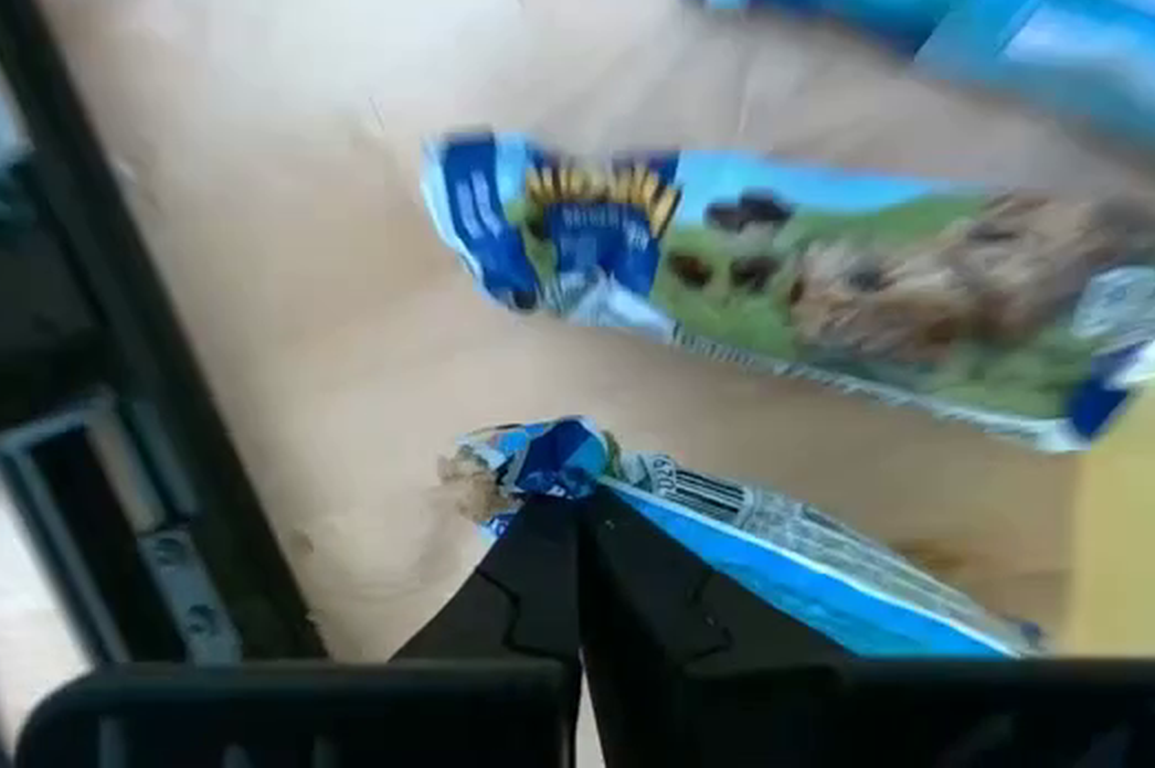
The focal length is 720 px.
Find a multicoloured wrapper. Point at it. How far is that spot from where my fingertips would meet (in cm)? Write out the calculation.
Where the fingertips would meet: at (562, 503), depth ≈ 11.0 cm
Multicoloured wrapper: at (972, 303), depth ≈ 11.8 cm
Ahead = object depth - fingertip depth = 11.8 - 11.0 = 0.8 cm
Right of the fingertips ≈ 6.9 cm
Down from the fingertips ≈ -3.2 cm
Straight-line distance = √(ahead² + right² + down²) = √(0.8² + 6.9² + (-3.2)²) = 7.6 cm
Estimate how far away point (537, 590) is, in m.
0.07
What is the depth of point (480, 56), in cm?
14.9
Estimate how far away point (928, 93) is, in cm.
12.3
